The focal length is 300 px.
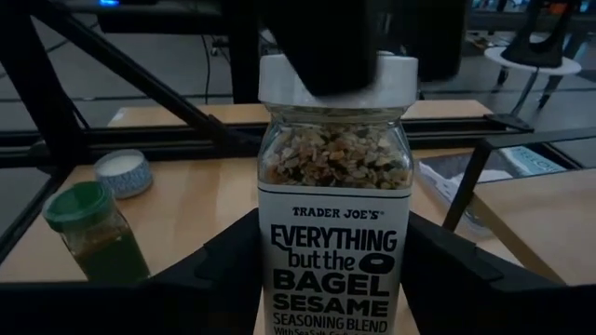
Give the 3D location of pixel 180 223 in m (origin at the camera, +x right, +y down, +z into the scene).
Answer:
(-0.141, 0.065, 0.352)

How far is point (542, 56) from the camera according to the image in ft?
4.50

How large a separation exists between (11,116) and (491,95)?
3.87 meters

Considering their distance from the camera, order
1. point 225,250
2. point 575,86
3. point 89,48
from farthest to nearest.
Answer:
point 575,86, point 89,48, point 225,250

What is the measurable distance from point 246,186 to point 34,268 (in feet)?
0.77

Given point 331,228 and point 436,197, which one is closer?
point 331,228

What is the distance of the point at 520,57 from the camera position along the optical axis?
1.39 m

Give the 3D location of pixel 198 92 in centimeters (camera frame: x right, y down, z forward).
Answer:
(-80.8, -59.9, 239.7)

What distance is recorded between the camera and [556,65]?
4.472ft

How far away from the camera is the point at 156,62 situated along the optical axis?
2938mm

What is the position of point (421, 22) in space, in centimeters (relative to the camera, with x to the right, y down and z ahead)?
(4.1, -4.9, 10.2)

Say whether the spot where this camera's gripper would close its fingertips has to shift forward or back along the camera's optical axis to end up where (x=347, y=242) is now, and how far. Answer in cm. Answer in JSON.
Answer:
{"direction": "back", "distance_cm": 2.7}

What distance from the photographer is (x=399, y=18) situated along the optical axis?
0.11 meters

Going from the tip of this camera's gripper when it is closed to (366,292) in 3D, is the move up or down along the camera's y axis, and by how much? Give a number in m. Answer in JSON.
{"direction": "down", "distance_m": 0.017}

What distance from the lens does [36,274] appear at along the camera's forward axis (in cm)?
29.3

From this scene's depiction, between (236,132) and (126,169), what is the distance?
0.503 feet

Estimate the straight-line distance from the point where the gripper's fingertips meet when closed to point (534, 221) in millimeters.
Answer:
138

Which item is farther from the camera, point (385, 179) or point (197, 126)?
point (197, 126)

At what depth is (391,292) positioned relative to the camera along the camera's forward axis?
86 millimetres

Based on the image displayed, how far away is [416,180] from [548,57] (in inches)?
56.66

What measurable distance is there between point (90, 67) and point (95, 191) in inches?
135.74

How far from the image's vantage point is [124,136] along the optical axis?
0.46 meters

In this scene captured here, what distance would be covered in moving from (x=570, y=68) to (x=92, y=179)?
188.9cm

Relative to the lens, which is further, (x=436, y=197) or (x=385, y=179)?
(x=436, y=197)

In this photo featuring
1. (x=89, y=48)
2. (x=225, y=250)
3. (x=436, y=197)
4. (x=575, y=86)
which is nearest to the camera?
(x=225, y=250)

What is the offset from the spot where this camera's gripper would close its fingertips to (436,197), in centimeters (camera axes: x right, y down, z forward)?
(17.2, 2.2, 29.7)

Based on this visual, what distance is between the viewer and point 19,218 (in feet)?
1.15
